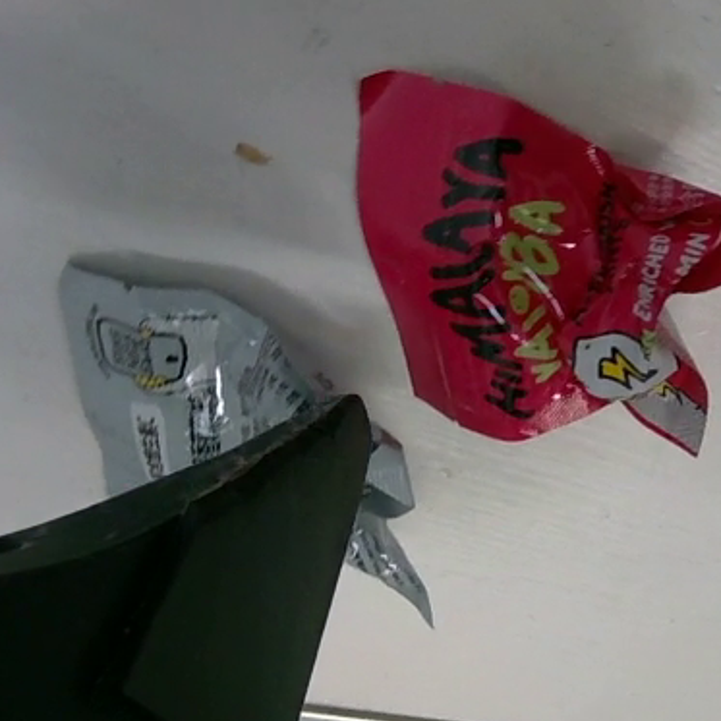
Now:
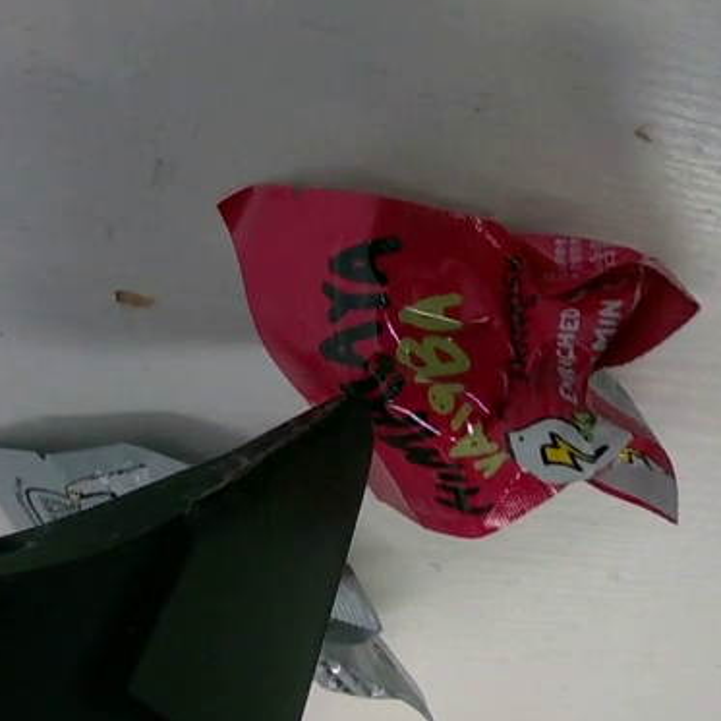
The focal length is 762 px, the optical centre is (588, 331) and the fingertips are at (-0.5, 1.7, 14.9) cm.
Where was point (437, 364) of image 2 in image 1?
[532, 262]
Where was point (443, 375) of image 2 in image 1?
[534, 274]
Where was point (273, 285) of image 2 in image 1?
[391, 164]
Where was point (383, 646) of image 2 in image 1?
[392, 534]
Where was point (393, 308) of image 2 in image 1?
[506, 203]
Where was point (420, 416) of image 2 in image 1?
[498, 310]
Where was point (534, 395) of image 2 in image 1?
[610, 307]
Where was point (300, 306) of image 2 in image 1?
[414, 187]
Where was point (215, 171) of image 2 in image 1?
[363, 49]
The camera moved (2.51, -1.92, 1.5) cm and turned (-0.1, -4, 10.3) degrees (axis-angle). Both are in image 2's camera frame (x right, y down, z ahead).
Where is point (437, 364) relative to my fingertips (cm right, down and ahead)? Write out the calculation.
In image 1: (532, 262)
Lens distortion: small
Without the rotation = (532, 262) rotated by (0.1, 4, -10.3) degrees = (574, 267)
Parallax in x = 574 - 437 = 137 px
Pixels from centre = 574 - 588 = -14 px
Depth = (focal length * move right - pixels from centre * move ahead) / parallax = (762 * 2.51 - (-14) * 1.5) / 137 = (1912.62 - (-21)) / 137 = 1933.62 / 137 = 14.1 cm
Right of the camera = (x - centre x) * depth / focal length = (437 - 588) * 14.1 / 762 = -2.8 cm
Down from the camera = (y - centre y) * depth / focal length = (364 - 331) * 14.1 / 762 = 0.6 cm
Offset = (right, down, depth) - fingertips = (-2.8, 0.6, 14.1) - (-0.5, 1.7, 14.9) = (-2.3, -1.1, -0.8) cm
Between the fingers? maybe
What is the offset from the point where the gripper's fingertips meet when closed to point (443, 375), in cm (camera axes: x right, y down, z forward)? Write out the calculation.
In image 1: (534, 274)
Lens distortion: small
Without the rotation = (534, 274) rotated by (0.1, 4, -10.3) degrees = (578, 279)
Parallax in x = 578 - 443 = 135 px
Pixels from centre = 578 - 588 = -10 px
Depth = (focal length * move right - pixels from centre * move ahead) / parallax = (762 * 2.51 - (-10) * 1.5) / 135 = (1912.62 - (-15)) / 135 = 1927.62 / 135 = 14.3 cm
Right of the camera = (x - centre x) * depth / focal length = (443 - 588) * 14.3 / 762 = -2.7 cm
Down from the camera = (y - centre y) * depth / focal length = (375 - 331) * 14.3 / 762 = 0.8 cm
Offset = (right, down, depth) - fingertips = (-2.7, 0.8, 14.3) - (-0.5, 1.7, 14.9) = (-2.2, -0.9, -0.6) cm
Between the fingers? maybe
